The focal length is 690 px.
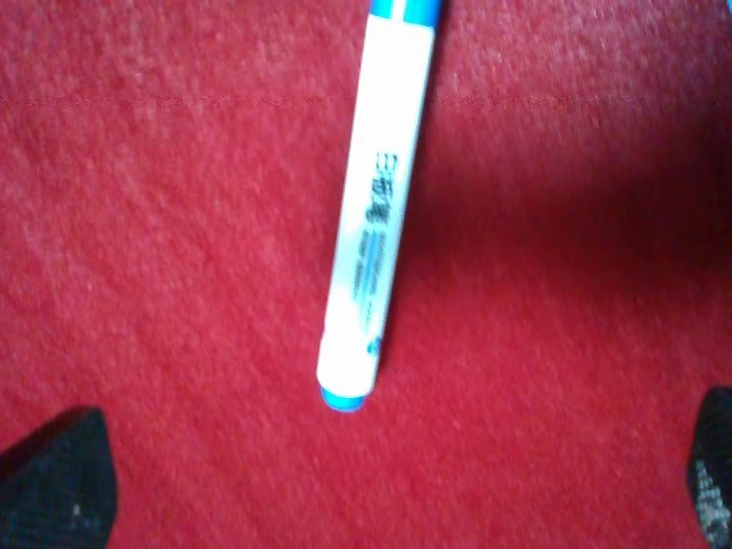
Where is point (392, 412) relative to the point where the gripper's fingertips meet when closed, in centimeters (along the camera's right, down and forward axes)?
(0.3, 1.1, 9.2)

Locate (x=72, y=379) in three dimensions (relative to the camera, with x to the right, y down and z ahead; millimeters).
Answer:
(-91, 30, 212)

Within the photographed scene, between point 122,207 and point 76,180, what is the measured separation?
0.014 m

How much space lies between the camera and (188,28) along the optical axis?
0.169 metres

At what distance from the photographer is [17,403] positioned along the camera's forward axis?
0.710 feet

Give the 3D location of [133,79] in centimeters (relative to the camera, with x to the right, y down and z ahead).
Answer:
(-6.0, -5.0, 17.4)

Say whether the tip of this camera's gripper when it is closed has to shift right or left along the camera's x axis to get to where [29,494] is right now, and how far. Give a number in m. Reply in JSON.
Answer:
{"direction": "left", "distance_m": 0.047}

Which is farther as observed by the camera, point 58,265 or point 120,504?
point 58,265

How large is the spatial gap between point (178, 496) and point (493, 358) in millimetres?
114

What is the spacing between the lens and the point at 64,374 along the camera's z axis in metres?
0.212

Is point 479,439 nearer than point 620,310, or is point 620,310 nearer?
point 620,310

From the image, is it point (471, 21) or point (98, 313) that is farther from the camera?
point (98, 313)

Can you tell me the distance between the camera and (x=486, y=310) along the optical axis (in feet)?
0.657

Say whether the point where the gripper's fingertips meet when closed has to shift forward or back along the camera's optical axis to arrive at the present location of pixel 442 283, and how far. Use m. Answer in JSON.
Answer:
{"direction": "forward", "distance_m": 0.073}

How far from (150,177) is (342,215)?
0.174 ft

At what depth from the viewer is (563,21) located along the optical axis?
16.7 centimetres

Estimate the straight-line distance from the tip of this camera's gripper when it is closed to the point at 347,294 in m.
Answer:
0.065

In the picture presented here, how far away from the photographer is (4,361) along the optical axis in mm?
210

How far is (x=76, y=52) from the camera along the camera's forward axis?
172 millimetres

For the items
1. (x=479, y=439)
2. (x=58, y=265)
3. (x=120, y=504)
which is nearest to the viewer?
(x=120, y=504)

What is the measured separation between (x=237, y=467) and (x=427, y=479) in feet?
0.203

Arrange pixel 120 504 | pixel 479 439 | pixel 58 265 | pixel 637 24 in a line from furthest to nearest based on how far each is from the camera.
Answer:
1. pixel 479 439
2. pixel 58 265
3. pixel 637 24
4. pixel 120 504

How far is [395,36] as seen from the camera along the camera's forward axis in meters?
0.155

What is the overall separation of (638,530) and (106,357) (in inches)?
6.17

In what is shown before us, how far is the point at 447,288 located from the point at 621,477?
0.285 feet

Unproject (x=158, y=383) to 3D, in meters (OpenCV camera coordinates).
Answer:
(-0.065, 0.032, 0.213)

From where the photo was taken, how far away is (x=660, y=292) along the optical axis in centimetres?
19.7
